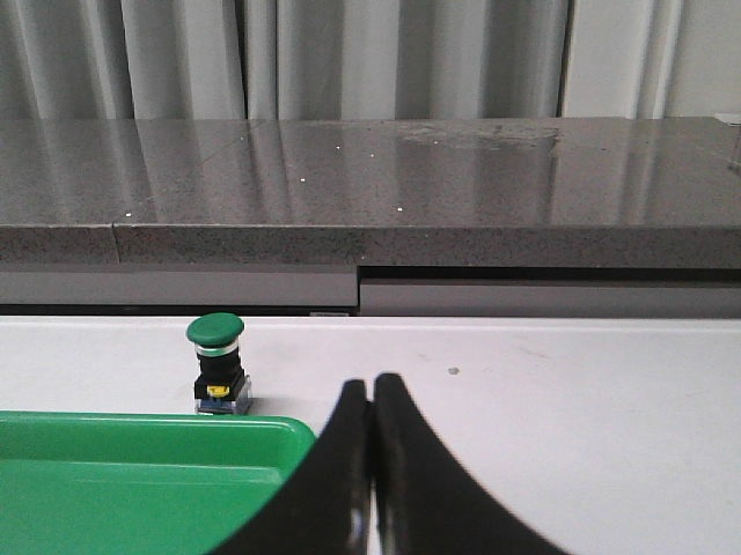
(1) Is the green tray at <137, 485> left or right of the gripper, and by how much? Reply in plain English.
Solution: 0.149 m left, roughly.
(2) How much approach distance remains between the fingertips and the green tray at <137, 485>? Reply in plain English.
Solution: 0.191 m more.
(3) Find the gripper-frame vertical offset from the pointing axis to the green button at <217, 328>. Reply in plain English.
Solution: Shift 0.107 m down.
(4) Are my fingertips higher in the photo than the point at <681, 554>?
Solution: Yes.
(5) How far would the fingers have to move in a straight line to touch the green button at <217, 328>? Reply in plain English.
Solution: 0.293 m away.
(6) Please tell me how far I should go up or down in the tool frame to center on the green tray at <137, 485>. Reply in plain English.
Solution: Go 0.186 m down.
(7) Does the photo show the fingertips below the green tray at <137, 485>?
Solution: No.
